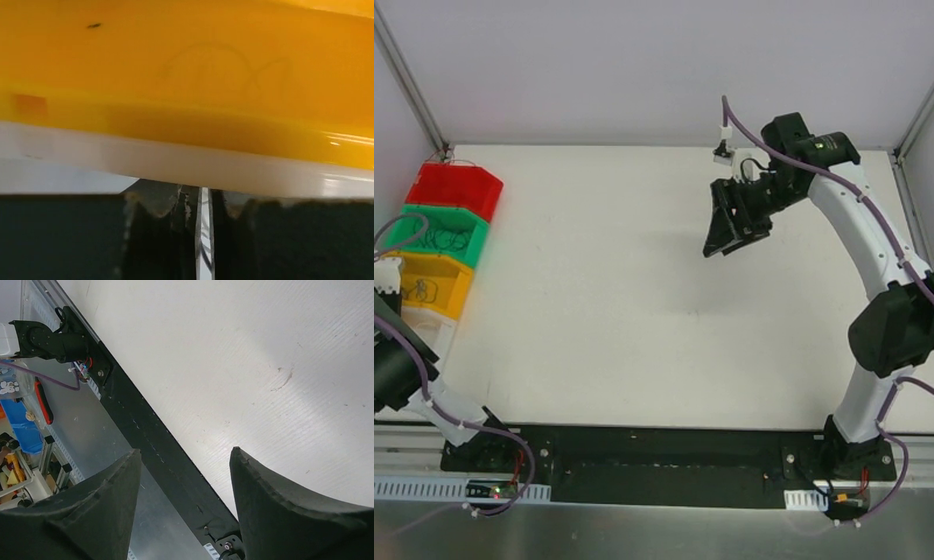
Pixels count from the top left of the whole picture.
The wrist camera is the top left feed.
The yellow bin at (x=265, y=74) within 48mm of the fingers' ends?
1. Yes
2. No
2
